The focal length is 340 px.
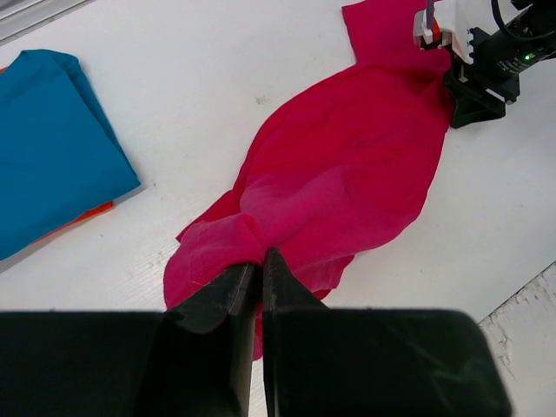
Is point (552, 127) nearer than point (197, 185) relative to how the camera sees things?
No

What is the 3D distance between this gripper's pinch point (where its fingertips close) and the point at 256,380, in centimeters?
9.0

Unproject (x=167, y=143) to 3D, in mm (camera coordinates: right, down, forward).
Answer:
(-149, -97, 471)

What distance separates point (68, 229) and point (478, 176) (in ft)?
1.927

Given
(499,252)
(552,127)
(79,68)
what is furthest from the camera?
(552,127)

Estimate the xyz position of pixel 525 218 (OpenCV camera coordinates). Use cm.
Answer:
(37.6, 0.7, 50.3)

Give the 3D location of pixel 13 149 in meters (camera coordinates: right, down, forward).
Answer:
(-0.313, -0.077, 0.403)

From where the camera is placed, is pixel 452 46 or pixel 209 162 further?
pixel 209 162

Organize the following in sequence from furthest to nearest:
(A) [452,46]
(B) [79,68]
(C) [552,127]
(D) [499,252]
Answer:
(C) [552,127]
(D) [499,252]
(B) [79,68]
(A) [452,46]

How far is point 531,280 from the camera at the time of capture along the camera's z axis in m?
0.493

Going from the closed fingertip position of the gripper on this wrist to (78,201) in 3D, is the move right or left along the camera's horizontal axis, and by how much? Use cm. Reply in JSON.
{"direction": "left", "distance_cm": 23.2}

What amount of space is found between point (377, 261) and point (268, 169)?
7.77 inches

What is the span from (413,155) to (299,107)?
0.173m

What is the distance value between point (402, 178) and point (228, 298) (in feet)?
1.394

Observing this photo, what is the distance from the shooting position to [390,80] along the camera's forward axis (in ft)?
1.630

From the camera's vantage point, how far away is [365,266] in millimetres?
472

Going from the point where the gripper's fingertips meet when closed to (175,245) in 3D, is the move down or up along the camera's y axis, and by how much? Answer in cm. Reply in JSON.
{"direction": "down", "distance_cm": 2.5}

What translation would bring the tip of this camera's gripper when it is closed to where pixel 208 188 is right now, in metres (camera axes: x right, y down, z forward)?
(-0.085, -0.051, 0.318)

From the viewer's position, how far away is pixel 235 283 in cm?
9.8

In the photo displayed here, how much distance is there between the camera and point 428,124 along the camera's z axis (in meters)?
0.484

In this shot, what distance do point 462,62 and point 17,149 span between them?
541 mm

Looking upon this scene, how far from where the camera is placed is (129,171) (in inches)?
16.90

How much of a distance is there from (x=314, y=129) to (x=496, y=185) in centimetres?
28.9

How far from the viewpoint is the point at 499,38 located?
380 mm

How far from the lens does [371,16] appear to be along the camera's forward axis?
0.521 metres

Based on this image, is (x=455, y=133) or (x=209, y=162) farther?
(x=455, y=133)

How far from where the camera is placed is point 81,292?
436 millimetres
